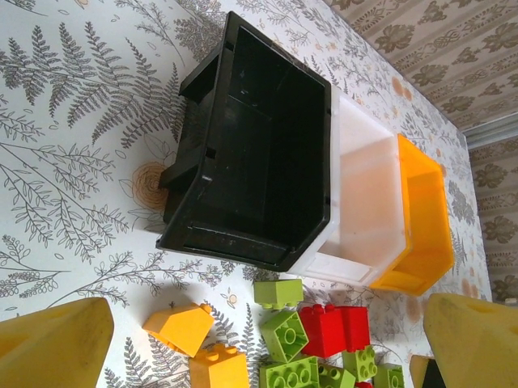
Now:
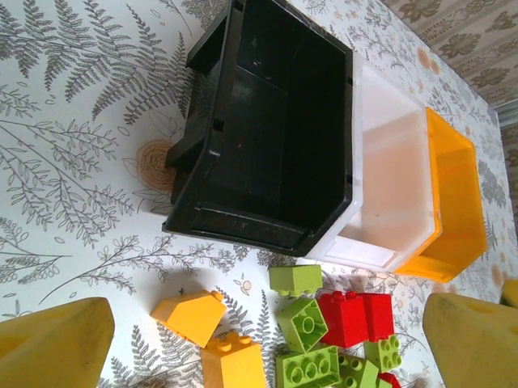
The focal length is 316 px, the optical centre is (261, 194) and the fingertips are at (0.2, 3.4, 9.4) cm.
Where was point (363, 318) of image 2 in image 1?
[341, 330]
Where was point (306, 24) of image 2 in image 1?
[289, 61]
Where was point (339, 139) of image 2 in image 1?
[318, 164]
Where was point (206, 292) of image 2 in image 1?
[196, 305]
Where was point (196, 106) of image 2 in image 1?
[188, 131]
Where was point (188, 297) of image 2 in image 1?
[179, 309]
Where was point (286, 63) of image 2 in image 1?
[271, 93]
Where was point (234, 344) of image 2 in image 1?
[221, 354]
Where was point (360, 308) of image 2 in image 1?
[338, 320]
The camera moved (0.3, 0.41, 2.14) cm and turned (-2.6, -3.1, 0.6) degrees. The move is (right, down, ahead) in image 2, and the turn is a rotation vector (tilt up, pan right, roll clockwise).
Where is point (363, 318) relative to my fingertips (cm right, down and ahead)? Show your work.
In image 1: (341, 330)
Lens distortion: small
Without the rotation = (341, 330) rotated by (2.6, 3.1, -0.6) degrees = (359, 314)
Disparity in x = 359 - 363 = -4 px, too small to triangulate
Depth ≈ 28.6 cm
Right of the camera ≈ 9.2 cm
Down from the camera ≈ 11.4 cm
From the fingertips = (right, down, depth) - fingertips = (9.2, 11.4, 28.6) - (0.2, 3.4, 9.4) = (9.0, 8.0, 19.2) cm
Between the fingers? no
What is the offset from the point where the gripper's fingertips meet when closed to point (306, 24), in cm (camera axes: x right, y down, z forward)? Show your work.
In image 1: (289, 61)
Lens distortion: small
Without the rotation = (289, 61) rotated by (2.6, 3.1, -0.6) degrees = (306, 42)
Disparity in y = 42 - 24 = 18 px
Pixels from centre = 42 - 194 = -152 px
Depth = (focal length * move down - pixels from centre * move ahead) / disparity = (316 * 0.41 - (-152) * 2.14) / 18 = (129.56 - (-325.28)) / 18 = 454.84 / 18 = 25.3 cm
Right of the camera = (x - centre x) * depth / focal length = (306 - 261) * 25.3 / 316 = 3.6 cm
Down from the camera = (y - centre y) * depth / focal length = (24 - 194) * 25.3 / 316 = -13.6 cm
From the fingertips = (right, down, depth) - fingertips = (3.6, -13.6, 25.3) - (0.2, 3.4, 9.4) = (3.4, -17.0, 15.9) cm
Between the fingers? no
